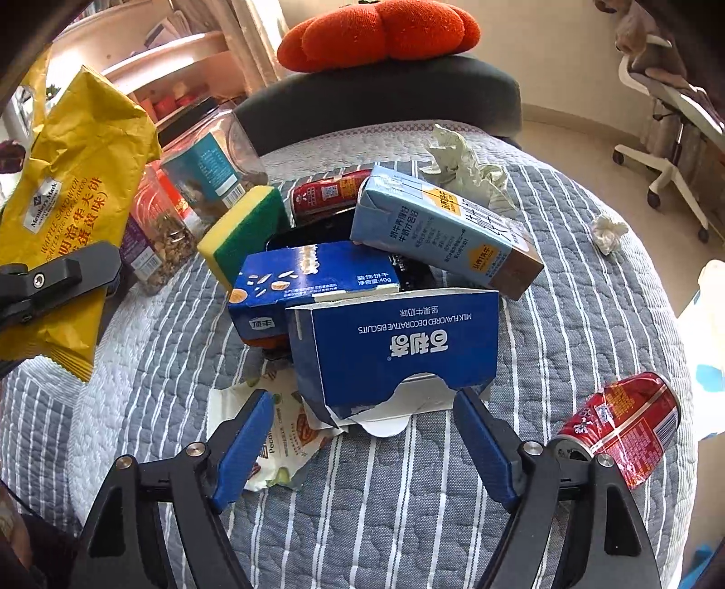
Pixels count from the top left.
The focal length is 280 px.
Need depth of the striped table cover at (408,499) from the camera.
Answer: 135 mm
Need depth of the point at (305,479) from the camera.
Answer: 148 mm
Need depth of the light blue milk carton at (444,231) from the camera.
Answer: 138 mm
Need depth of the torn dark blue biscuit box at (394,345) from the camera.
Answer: 123 mm
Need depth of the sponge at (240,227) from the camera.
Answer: 184 mm
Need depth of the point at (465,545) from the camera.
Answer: 112 mm
